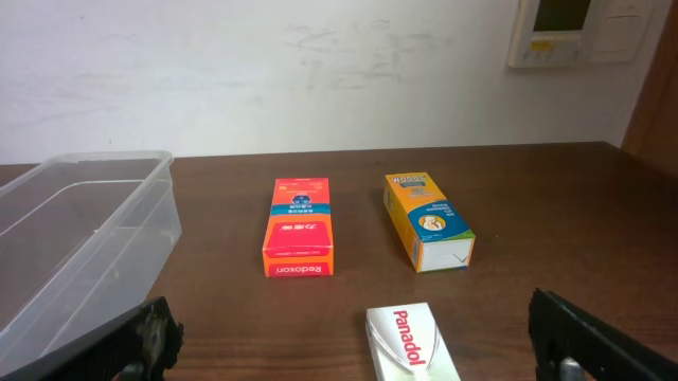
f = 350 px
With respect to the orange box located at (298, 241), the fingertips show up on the right side of the frame.
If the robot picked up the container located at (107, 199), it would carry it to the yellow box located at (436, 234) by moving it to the right in the frame.
